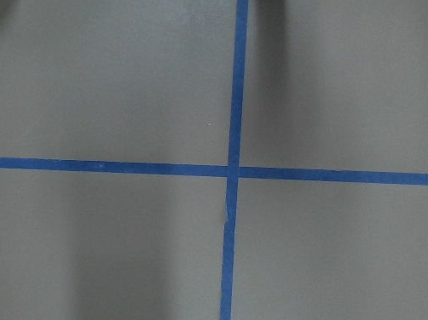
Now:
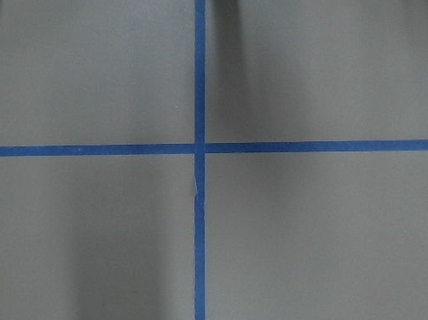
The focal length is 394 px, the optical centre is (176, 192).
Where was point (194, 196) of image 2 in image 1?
[224, 223]
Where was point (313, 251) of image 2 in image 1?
[349, 289]
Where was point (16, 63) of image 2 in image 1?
[33, 65]
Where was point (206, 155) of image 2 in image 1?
[240, 179]
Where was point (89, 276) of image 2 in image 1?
[107, 302]
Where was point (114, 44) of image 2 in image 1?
[143, 50]
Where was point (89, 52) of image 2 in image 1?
[115, 57]
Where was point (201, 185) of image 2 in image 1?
[232, 212]
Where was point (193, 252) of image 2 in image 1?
[219, 283]
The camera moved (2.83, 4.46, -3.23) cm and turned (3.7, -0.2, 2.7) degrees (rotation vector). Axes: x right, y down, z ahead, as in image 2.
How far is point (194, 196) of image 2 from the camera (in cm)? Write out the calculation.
Same point in image 1: (224, 223)
Lens distortion: small
With the camera's turn undone = (224, 223) rotated by (-3.7, 0.2, -2.7) degrees = (228, 246)
Shift in y = 246 - 196 = 50 px
Pixels from centre = 246 - 192 = 54 px
Depth = (focal length · move down - pixels from centre · move ahead) / shift = (394 · 4.46 - 54 · (-3.23)) / 50 = (1757.24 - (-174.42)) / 50 = 1931.66 / 50 = 38.6 cm
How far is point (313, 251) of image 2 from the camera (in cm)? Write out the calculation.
Same point in image 1: (349, 289)
Lens distortion: small
With the camera's turn undone = (349, 289) rotated by (-3.7, 0.2, -2.7) degrees = (359, 308)
Shift in y = 308 - 251 = 57 px
Pixels from centre = 308 - 192 = 116 px
Depth = (focal length · move down - pixels from centre · move ahead) / shift = (394 · 4.46 - 116 · (-3.23)) / 57 = (1757.24 - (-374.68)) / 57 = 2131.92 / 57 = 37.4 cm
